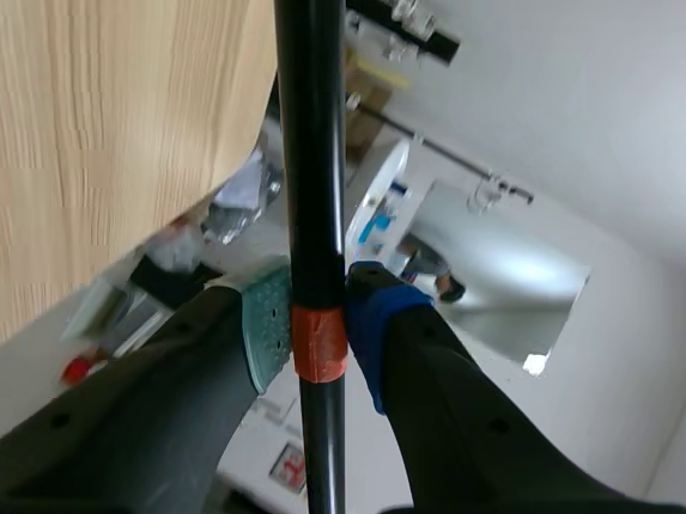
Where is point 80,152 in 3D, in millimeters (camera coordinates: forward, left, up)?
(265, 145, 58)

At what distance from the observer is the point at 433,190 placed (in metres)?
2.317

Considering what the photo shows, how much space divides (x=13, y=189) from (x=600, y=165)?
2.040 m

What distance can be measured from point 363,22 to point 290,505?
6.849 feet

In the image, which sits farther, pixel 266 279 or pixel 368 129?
pixel 368 129

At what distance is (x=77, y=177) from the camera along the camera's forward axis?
27.3cm

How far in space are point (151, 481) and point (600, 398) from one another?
2.520 m

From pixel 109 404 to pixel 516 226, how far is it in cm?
240.9

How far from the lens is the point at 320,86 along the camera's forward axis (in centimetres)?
7.9

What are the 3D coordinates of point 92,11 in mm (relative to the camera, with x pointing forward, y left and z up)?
(223, 117, 115)

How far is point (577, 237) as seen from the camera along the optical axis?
227.3cm

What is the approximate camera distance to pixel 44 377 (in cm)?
197.7

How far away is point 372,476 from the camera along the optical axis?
211.7cm

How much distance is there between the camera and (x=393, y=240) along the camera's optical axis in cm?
225.4

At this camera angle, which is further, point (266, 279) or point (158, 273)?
point (158, 273)

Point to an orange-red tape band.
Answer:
(319, 344)

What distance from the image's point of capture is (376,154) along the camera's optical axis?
1994mm

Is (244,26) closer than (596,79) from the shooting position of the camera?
Yes
